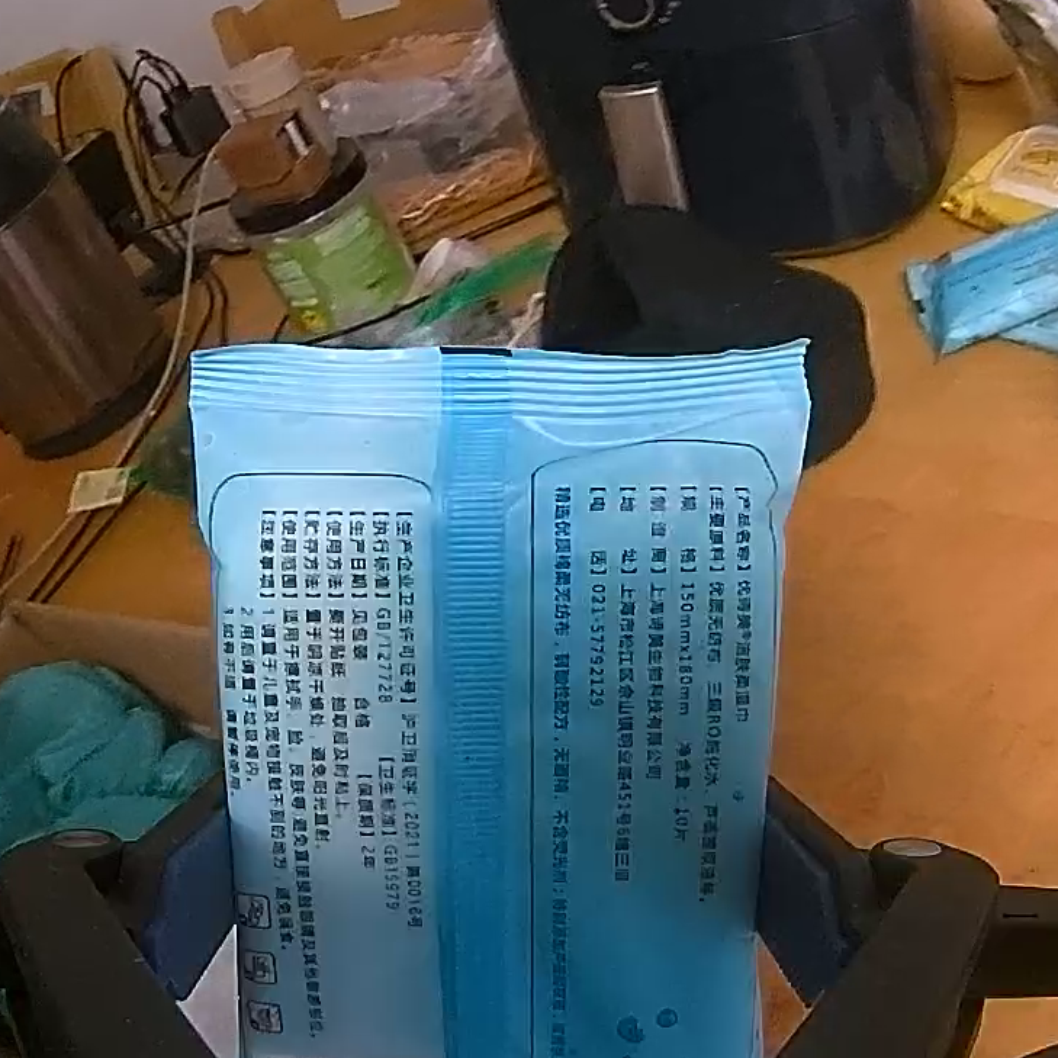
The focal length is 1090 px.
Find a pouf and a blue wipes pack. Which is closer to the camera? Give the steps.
Pouf: pixel (50, 761), depth: about 28.8 cm
Blue wipes pack: pixel (499, 659), depth: about 12.2 cm
Compare the depths: 12.2 < 28.8
Answer: blue wipes pack
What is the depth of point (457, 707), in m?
0.122
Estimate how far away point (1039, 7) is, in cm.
46.3
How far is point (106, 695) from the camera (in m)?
0.307
